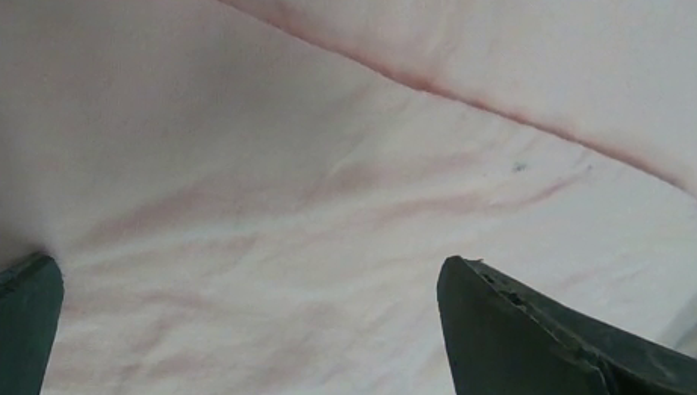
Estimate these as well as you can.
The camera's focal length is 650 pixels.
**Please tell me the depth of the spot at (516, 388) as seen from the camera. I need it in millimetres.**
Approximately 109 mm.

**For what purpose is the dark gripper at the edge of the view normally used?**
It is normally used to grasp and hold objects.

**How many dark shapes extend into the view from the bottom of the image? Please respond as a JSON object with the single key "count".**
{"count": 2}

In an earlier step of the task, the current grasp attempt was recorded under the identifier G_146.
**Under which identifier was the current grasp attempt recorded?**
G_146

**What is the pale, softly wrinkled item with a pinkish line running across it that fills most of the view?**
A piece of cloth

